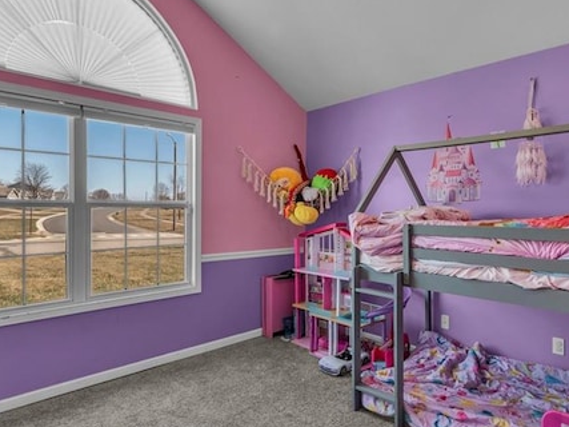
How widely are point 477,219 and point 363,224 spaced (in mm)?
1101

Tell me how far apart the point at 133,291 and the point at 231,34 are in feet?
7.93

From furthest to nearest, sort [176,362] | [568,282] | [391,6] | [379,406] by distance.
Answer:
[176,362] > [391,6] > [379,406] > [568,282]

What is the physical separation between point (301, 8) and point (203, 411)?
9.77ft

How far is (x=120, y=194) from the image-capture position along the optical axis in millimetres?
2969

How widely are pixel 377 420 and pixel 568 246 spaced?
1.42 metres

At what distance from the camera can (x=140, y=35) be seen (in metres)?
3.07

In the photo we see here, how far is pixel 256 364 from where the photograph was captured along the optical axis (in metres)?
2.99

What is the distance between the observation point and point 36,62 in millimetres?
2596

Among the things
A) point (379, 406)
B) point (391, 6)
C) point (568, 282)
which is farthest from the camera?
point (391, 6)

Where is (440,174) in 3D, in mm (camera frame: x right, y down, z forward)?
(1254, -313, 2901)

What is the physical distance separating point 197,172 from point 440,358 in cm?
242

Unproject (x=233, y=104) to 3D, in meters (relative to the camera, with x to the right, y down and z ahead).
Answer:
(-0.46, -1.01, 3.52)

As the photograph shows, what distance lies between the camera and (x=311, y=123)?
13.3 feet

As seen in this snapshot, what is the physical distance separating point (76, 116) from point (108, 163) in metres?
0.38

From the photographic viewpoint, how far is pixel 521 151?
2400 mm

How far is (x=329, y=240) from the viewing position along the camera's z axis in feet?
11.4

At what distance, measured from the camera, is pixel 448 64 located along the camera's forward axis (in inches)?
110

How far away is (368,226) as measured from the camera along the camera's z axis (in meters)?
2.22

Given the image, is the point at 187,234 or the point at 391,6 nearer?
the point at 391,6

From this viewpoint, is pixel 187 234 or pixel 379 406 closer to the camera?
pixel 379 406

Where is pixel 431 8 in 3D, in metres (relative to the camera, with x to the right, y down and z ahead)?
(1.01, -1.40, 2.49)

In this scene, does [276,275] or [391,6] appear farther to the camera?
[276,275]
